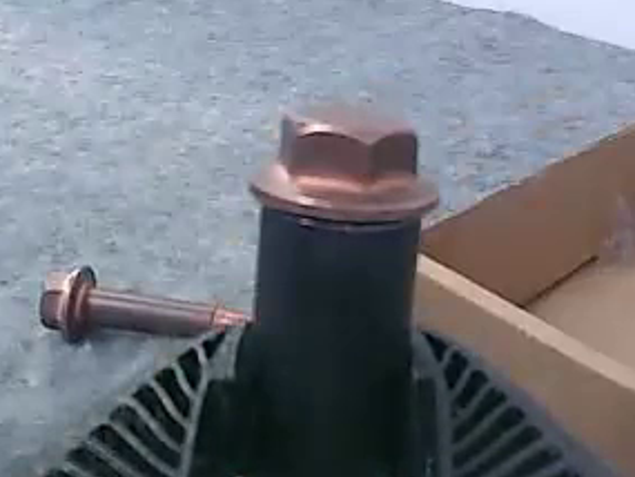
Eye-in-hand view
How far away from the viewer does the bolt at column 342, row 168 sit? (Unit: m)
0.114m
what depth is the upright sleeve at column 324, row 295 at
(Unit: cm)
11.5cm
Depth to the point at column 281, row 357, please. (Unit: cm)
11.9cm
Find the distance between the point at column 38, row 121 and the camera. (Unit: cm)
42.1cm
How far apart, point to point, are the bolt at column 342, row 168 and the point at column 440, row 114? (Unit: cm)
33.1cm
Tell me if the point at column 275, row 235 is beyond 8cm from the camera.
Yes
